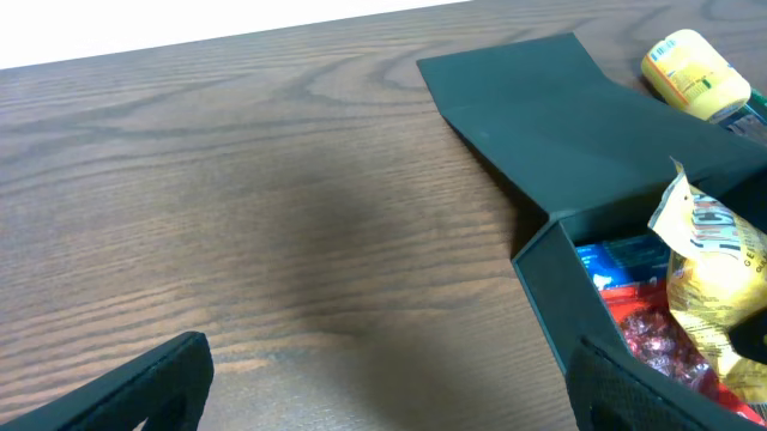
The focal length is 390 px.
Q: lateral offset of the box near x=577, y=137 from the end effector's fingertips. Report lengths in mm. Approximately 165 mm to the right.
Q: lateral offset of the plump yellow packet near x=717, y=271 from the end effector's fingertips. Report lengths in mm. Approximately 192 mm to the right.
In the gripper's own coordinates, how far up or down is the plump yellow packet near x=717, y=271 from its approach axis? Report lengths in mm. Move 54 mm down.
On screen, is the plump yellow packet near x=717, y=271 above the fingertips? Yes.
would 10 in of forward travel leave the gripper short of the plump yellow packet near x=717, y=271 No
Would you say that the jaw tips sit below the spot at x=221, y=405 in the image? No.
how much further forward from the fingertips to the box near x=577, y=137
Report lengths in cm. 26.0 cm more.
